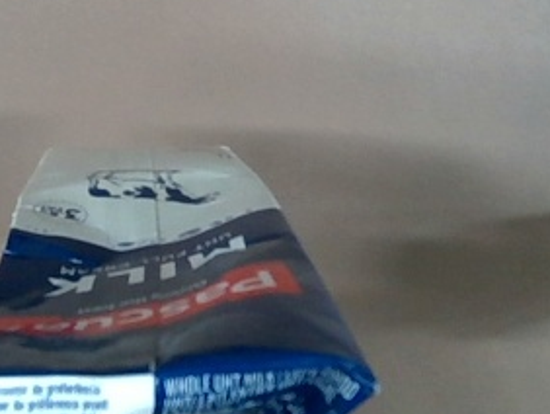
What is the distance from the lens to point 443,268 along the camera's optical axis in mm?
514

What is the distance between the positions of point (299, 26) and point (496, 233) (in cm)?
19.2

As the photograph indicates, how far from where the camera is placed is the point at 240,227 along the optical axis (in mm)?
165

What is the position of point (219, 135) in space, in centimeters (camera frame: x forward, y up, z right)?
(45.4, 4.3, -3.4)

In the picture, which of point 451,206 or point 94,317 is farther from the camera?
point 451,206

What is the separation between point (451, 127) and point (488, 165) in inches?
1.46

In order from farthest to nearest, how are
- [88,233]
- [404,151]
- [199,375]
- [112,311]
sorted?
[404,151] → [88,233] → [112,311] → [199,375]

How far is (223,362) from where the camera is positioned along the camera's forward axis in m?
0.105

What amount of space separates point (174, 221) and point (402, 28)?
1.092 ft

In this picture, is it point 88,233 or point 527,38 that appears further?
point 527,38

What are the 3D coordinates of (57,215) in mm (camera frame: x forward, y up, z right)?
(167, -2, -49)

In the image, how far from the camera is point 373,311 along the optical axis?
0.509m

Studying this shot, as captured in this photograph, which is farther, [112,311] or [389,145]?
[389,145]

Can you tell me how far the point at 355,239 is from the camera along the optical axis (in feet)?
1.617

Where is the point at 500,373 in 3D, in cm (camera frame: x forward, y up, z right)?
(54.5, -11.4, 15.3)

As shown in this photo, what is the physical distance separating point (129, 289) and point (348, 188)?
1.168 feet

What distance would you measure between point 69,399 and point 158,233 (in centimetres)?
6.6

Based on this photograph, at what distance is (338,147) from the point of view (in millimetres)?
475

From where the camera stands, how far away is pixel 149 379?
102mm

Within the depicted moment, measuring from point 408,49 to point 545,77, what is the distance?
9.5cm

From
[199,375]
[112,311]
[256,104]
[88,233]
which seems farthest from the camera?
[256,104]

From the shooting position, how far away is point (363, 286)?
0.502 m

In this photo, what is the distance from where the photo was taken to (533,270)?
0.532 meters
